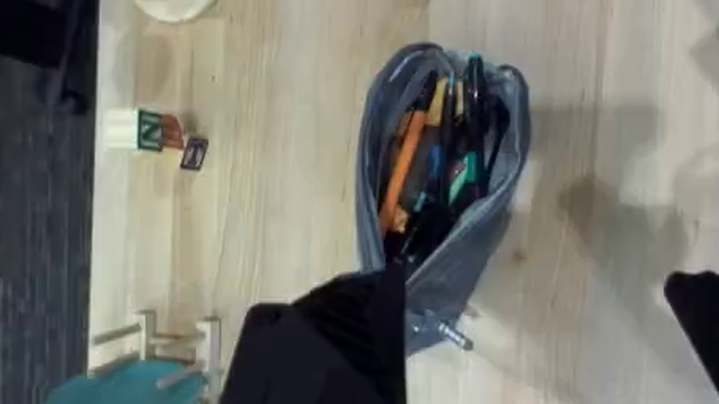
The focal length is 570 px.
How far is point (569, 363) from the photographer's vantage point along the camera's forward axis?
1.406 feet

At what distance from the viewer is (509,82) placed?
1.312 feet

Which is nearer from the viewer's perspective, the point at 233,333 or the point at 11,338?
the point at 233,333

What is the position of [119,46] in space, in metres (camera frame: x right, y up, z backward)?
(-0.220, 0.142, -0.561)

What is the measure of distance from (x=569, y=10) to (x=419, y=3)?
11.7 cm

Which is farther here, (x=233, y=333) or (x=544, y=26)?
(x=233, y=333)

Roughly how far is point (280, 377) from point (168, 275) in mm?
456

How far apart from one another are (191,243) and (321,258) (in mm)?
126

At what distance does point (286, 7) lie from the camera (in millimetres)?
508

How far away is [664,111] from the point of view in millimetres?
411

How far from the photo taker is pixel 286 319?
13.6 cm

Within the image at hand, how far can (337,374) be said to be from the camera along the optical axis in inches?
4.60

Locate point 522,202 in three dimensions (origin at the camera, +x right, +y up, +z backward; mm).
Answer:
(128, -1, -442)

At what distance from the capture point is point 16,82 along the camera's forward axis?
171.6 cm

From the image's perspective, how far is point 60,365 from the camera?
1.686 metres

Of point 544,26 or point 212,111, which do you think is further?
point 212,111

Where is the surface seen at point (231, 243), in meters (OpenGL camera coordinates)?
(-0.113, -0.038, -0.523)

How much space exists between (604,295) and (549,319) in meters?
0.045

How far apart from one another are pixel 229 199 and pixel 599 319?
0.328m

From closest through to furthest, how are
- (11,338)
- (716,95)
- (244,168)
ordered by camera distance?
(716,95)
(244,168)
(11,338)

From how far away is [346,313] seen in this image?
0.145 m

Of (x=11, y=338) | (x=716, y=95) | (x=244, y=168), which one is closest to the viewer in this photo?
(x=716, y=95)

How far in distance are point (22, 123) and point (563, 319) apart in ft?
5.639
